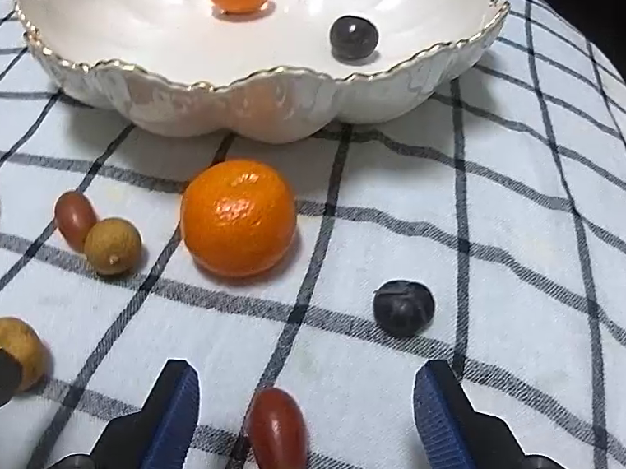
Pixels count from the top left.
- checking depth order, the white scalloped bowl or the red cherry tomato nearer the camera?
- the red cherry tomato
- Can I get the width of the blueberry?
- 0.022 m
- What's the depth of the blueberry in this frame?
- 0.175 m
